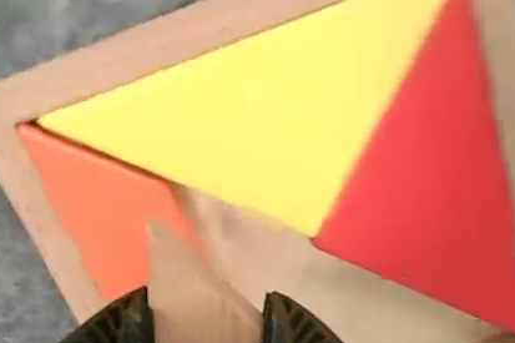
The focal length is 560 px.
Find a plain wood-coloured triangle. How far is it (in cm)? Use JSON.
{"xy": [191, 287], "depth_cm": 11.5}
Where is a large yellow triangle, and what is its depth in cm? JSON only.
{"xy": [284, 107], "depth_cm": 12.7}
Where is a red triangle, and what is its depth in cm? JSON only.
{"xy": [434, 182], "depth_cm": 13.6}
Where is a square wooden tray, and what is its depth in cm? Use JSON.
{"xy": [235, 14], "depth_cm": 11.9}
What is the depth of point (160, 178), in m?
0.13
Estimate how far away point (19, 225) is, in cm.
14.1
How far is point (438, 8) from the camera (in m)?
0.12
